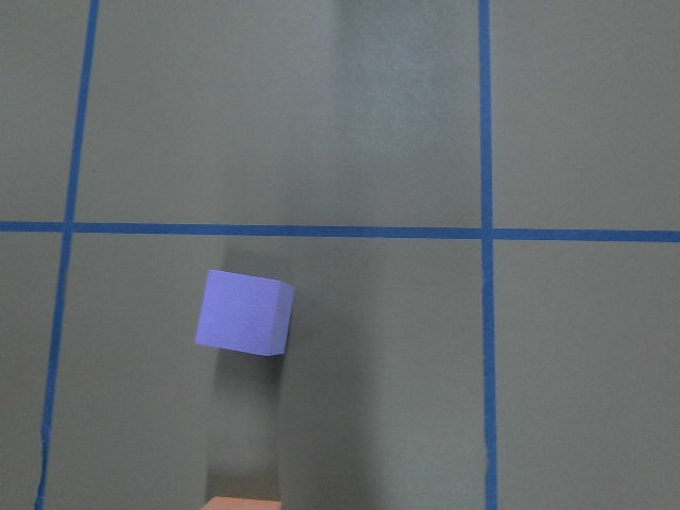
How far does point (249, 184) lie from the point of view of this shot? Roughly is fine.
47 cm
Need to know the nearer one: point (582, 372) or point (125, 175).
point (582, 372)
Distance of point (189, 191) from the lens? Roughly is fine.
48 cm
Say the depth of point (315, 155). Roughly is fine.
47 cm
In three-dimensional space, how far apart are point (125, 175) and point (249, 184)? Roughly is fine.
13 cm
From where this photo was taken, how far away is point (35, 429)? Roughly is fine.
46 cm
